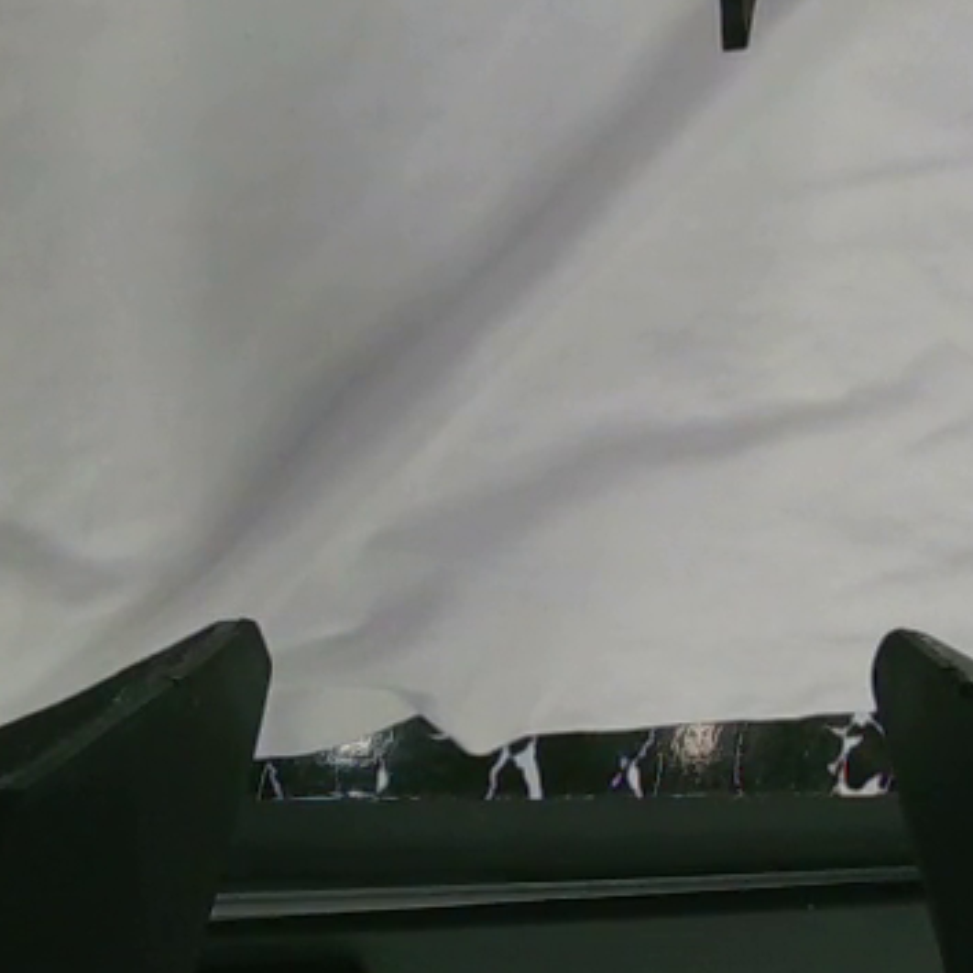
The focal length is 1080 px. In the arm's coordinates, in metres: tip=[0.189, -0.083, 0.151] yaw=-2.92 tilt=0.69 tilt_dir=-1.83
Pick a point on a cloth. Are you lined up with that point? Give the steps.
Cloth: pixel (309, 243)
Going straight down, the gripper lands at: (376, 450)
Error right in the image ≈ -0.015 m
Error up in the image ≈ 0.053 m
Image right, in the arm's axes = (cos(yaw), sin(yaw)) = (cos(-2.92), sin(-2.92)) = (-0.976, -0.220)
Image up, in the arm's axes = (-sin(yaw), cos(yaw)) = (0.220, -0.976)
Move = error right × image right + error up × image up = -0.015 × (-0.976, -0.220) + 0.053 × (0.220, -0.976) = (0.026, -0.048) m
New position = tip + move = (0.189, -0.083) + (0.026, -0.048) = (0.215, -0.131) m
Distance to move = √(0.026² + (-0.048)²) = 0.055 m
Lined up (within 0.02 m)? 0.055 ≥ 0.02, so no
